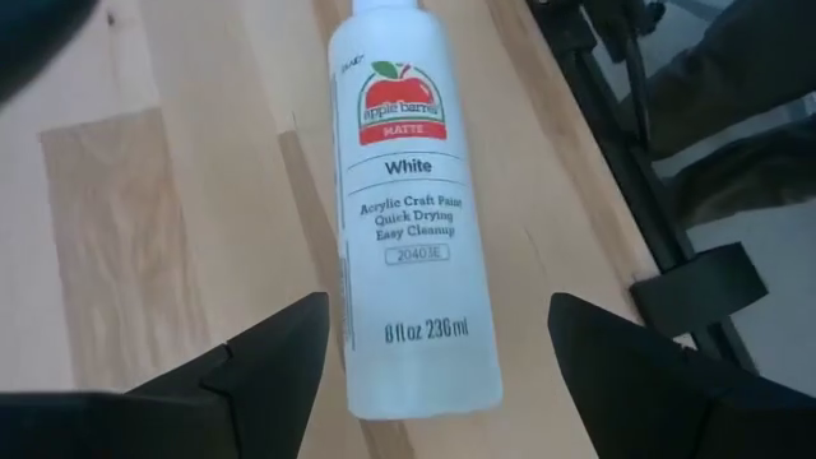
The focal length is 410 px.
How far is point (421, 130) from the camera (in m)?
0.132
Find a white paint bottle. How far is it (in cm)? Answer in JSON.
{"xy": [423, 374], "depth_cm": 11.3}
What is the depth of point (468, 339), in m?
0.118
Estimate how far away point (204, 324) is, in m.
0.154
